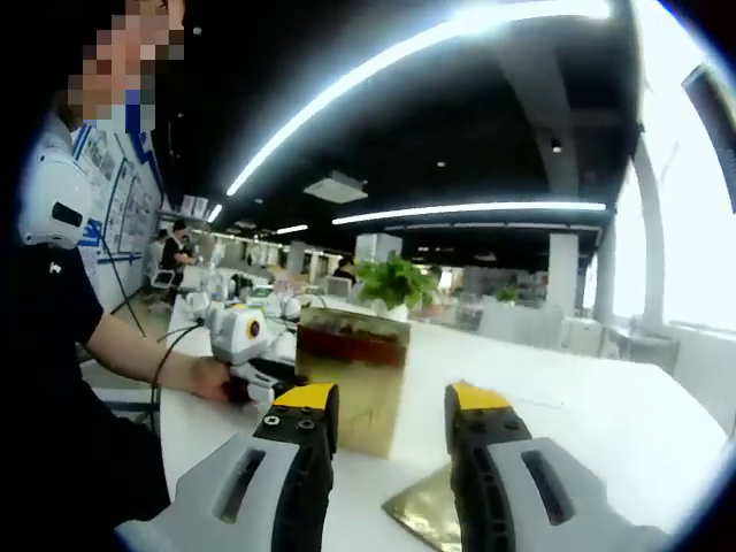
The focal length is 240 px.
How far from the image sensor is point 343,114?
8.197 feet

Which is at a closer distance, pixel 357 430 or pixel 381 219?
pixel 357 430

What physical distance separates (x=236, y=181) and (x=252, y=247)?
5.592 feet

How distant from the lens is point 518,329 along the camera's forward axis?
108.9 cm

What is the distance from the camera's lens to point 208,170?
3808 mm

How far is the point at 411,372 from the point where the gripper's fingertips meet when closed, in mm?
480

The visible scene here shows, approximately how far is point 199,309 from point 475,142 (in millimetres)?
3222

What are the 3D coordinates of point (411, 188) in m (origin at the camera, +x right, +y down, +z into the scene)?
(0.425, -1.581, 4.235)

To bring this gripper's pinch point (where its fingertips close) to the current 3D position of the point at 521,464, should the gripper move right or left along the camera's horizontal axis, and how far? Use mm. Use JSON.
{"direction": "right", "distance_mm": 25}

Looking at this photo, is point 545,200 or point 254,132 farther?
point 545,200

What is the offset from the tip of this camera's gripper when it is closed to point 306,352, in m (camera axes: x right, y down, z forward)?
(-0.101, 0.030, 0.123)

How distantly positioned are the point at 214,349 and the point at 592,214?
18.643 feet

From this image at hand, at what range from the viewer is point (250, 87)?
1.894 metres

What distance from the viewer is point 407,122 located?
2542 mm

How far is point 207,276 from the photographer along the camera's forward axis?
2.558ft

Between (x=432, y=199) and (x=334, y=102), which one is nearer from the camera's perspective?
(x=334, y=102)

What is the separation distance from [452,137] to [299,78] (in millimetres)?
1971

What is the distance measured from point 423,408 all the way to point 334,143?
359.2 cm

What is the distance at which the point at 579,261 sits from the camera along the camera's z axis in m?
4.499

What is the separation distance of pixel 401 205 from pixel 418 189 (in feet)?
2.561

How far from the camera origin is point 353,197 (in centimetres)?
462.6

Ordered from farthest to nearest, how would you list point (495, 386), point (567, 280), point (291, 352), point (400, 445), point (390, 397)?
point (567, 280) → point (291, 352) → point (495, 386) → point (400, 445) → point (390, 397)

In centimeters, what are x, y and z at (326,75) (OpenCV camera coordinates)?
(-63.6, -206.1, 183.1)

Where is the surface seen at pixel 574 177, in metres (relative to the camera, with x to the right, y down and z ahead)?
(2.673, -1.397, 2.533)

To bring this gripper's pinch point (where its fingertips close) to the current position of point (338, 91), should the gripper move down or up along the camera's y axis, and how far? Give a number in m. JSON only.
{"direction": "up", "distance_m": 1.754}

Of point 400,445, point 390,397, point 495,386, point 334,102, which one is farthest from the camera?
point 334,102

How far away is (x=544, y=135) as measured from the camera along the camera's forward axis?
2.013 metres
